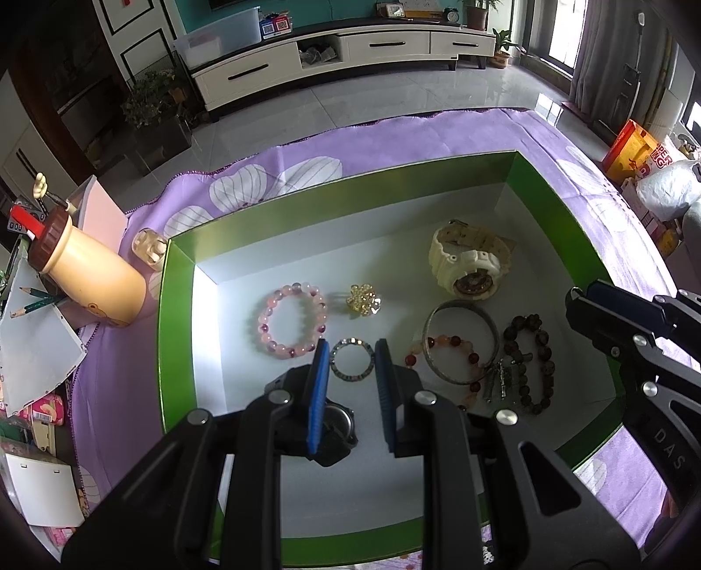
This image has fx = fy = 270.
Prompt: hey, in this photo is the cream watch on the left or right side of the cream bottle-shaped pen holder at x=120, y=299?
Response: right

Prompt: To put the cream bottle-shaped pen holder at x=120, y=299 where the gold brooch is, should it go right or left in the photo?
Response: right

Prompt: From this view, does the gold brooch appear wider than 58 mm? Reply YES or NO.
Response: NO

